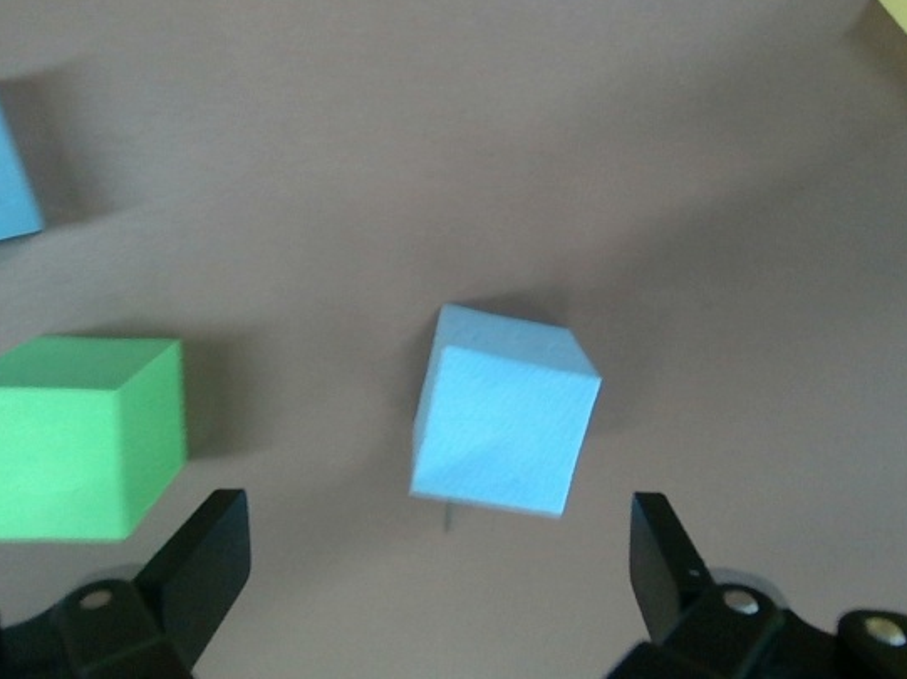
**Question:** If you walked around to the far side and faced the camera, would the blue block at (x=510, y=393) be on your left or right relative to the green block at (x=62, y=435)?
**Answer:** Left.

**Question:** If someone blew on the green block at (x=62, y=435) from the side facing the middle of the photo, which way would it drift in the image, left or right?
**Answer:** Left.

